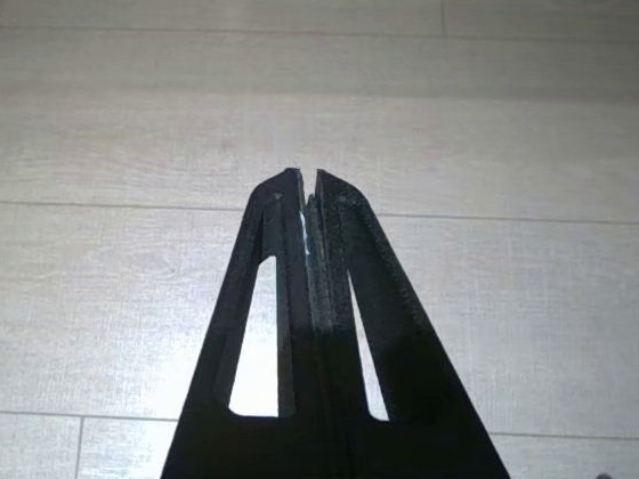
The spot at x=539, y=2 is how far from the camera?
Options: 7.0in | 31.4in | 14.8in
31.4in
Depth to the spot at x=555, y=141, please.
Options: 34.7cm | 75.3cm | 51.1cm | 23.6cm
75.3cm
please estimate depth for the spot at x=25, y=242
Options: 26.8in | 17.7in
26.8in
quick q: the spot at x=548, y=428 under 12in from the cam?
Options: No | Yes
No
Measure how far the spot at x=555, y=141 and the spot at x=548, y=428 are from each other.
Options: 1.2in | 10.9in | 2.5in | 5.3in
10.9in
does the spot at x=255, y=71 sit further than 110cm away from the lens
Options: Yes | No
No
